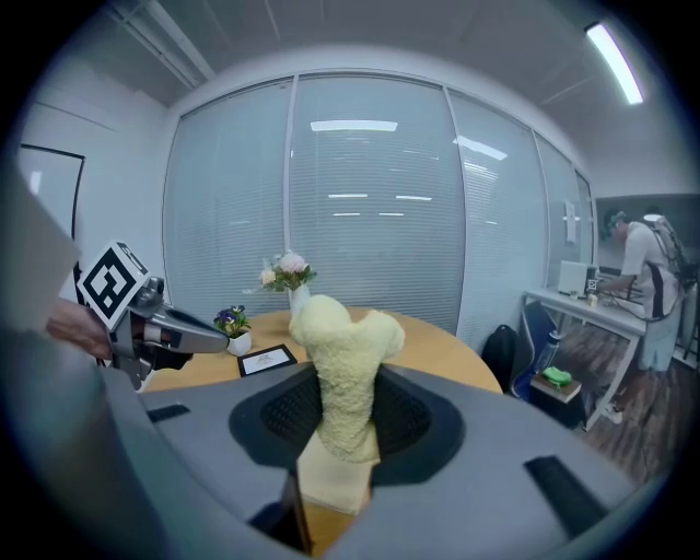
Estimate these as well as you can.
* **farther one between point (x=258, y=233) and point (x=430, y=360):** point (x=258, y=233)
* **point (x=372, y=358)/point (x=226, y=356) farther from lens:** point (x=226, y=356)
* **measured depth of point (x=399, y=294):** 38 inches
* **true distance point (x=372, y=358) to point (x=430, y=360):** 17 inches
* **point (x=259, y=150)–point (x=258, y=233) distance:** 21 inches
